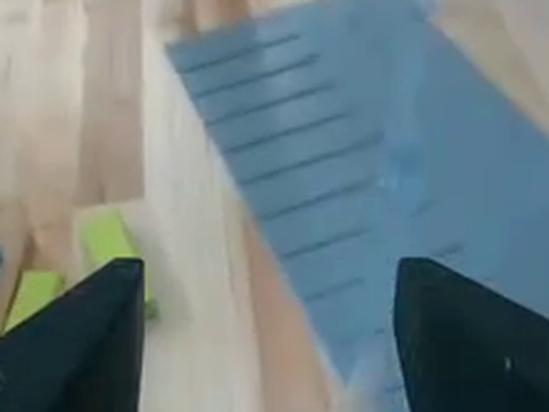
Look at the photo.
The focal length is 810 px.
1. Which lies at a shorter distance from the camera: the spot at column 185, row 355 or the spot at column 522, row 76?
the spot at column 185, row 355
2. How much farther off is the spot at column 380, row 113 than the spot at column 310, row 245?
approx. 7.3 cm
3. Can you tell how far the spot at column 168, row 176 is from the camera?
approx. 50.4 cm
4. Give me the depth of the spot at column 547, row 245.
approx. 44.7 cm
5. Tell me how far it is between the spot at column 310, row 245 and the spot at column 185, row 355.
approx. 9.5 cm
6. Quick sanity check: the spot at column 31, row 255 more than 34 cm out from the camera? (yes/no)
yes
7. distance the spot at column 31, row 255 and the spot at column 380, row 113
approx. 23.7 cm
